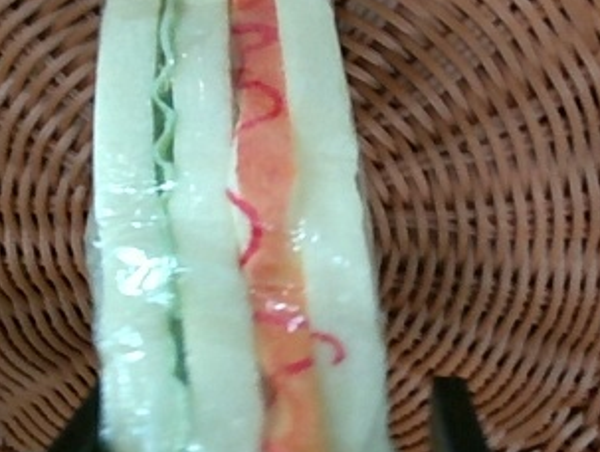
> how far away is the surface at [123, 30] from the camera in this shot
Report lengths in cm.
approx. 15 cm
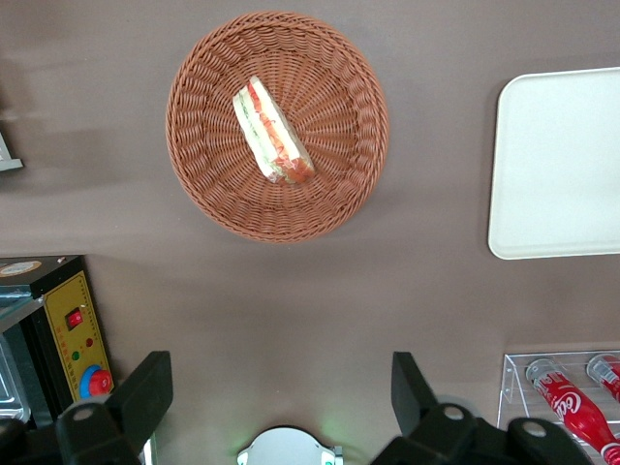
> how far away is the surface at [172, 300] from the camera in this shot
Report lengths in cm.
approx. 64 cm
